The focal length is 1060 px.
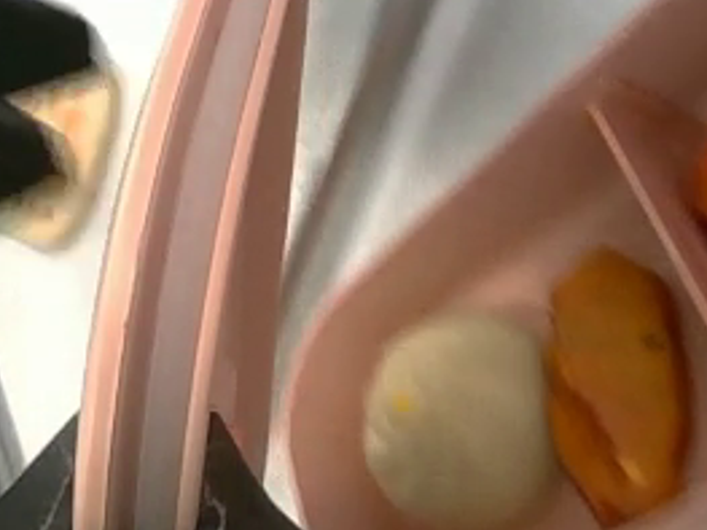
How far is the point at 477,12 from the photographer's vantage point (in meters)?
0.35

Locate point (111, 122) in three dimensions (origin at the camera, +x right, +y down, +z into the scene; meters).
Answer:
(-0.122, -0.072, 0.523)

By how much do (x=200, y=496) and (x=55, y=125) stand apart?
49.0 cm

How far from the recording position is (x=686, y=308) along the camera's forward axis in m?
0.26

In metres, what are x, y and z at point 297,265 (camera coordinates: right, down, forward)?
(-0.021, 0.000, 0.374)

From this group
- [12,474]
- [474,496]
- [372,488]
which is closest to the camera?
[474,496]

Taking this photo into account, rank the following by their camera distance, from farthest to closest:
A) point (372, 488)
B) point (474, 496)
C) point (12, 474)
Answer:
1. point (12, 474)
2. point (372, 488)
3. point (474, 496)

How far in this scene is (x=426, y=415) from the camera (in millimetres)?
256

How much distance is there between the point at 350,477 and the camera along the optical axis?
0.957 ft

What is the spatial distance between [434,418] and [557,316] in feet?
0.13

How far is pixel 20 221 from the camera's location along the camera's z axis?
567mm

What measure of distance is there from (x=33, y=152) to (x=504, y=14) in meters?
0.20

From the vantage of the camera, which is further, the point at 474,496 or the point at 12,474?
the point at 12,474

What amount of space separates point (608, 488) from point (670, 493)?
0.041 ft

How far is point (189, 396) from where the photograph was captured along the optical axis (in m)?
0.10

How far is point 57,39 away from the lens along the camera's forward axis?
227mm

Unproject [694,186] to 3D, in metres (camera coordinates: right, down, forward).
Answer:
(0.073, -0.017, 0.244)

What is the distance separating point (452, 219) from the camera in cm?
27.3

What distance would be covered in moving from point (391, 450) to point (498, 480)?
2.7 centimetres

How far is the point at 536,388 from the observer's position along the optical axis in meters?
0.26

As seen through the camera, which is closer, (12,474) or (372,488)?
(372,488)

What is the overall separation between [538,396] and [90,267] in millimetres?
306
